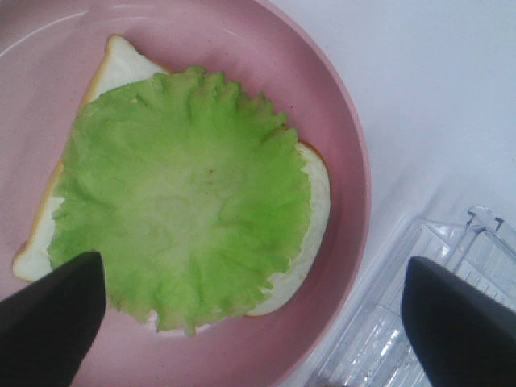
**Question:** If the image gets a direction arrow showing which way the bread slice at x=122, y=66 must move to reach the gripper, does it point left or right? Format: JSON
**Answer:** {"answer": "right"}

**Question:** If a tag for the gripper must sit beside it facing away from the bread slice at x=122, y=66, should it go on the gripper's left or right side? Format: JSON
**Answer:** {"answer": "right"}

